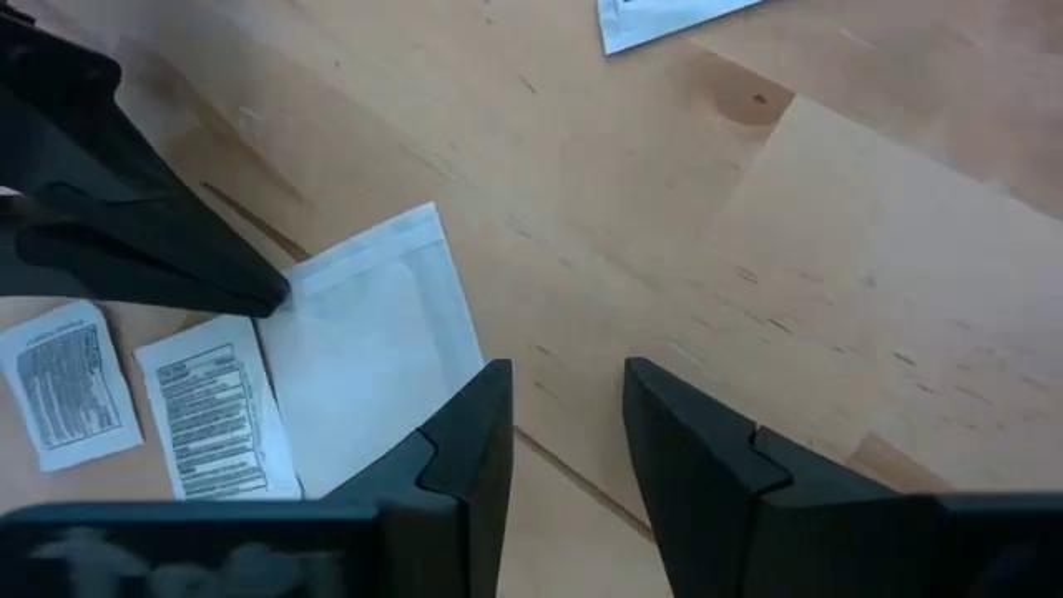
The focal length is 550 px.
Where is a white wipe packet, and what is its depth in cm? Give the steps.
Location: (57, 349)
Opposite edges: (44, 315), (91, 457)
Apparent size = sqrt((91 - 44)**2 + (457 - 315)**2) = 150 px
Real size ~ 4.7 cm
Distance from the camera = focal length * real size / apparent size = 550 * 4.7 / 150 = 17.2 cm
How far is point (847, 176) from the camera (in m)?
0.086
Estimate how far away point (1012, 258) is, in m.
0.079
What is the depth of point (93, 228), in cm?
11.2
